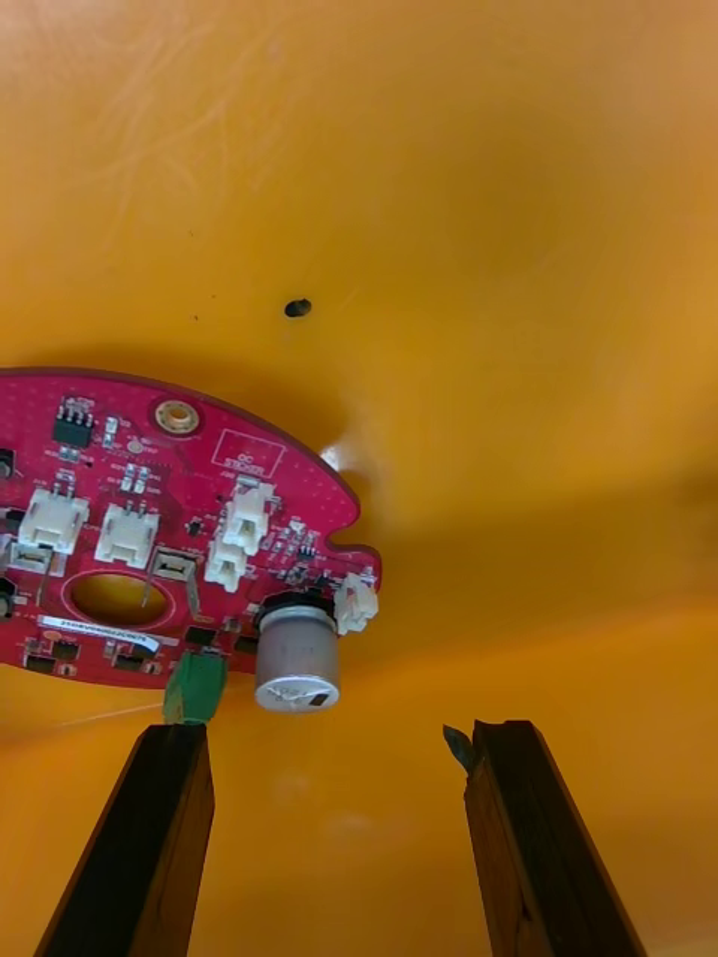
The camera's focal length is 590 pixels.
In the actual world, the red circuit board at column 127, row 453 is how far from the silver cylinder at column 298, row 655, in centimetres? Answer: 5 cm
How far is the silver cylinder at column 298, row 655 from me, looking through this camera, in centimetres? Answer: 11 cm
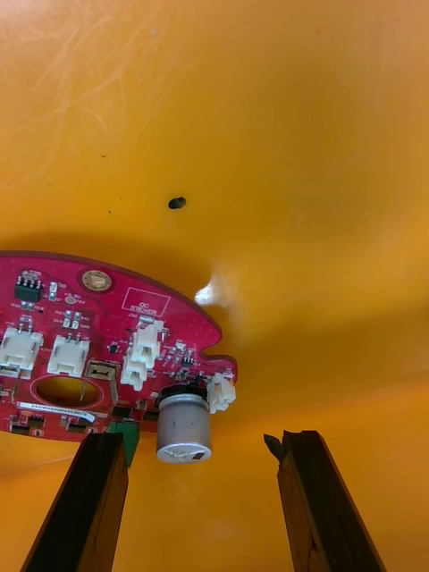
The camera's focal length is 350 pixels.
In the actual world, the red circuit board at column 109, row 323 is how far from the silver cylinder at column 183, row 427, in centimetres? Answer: 4 cm
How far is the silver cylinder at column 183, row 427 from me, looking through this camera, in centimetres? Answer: 10 cm
